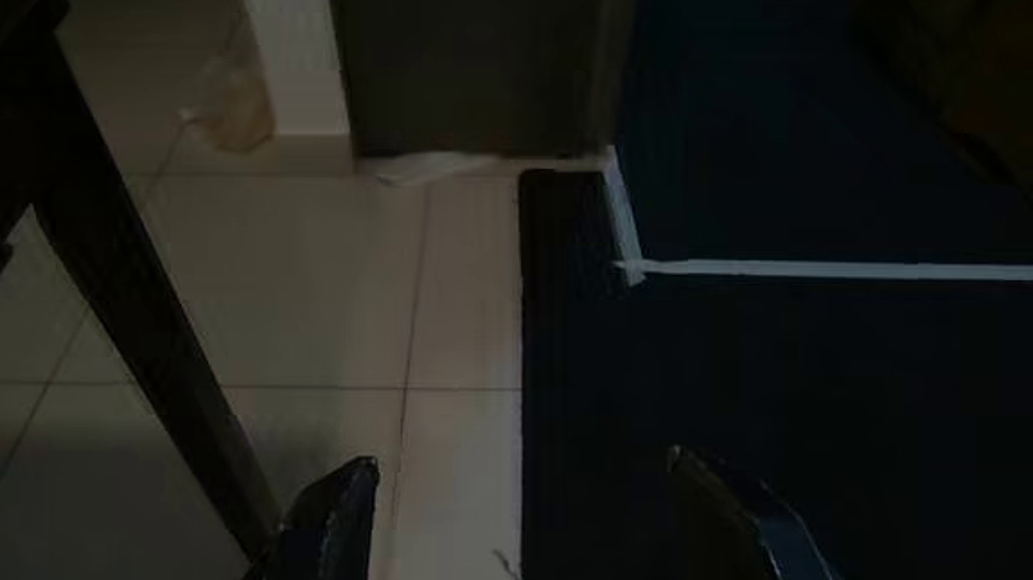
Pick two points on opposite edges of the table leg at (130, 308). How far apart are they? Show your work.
Actual size ≈ 5.3 cm
Opposite edges: (102, 322), (172, 289)
Apparent size = √((172 - 102)² + (322 - 289)²) = 77 px
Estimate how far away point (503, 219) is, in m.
1.256
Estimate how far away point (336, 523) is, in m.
0.090
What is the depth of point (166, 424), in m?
0.581
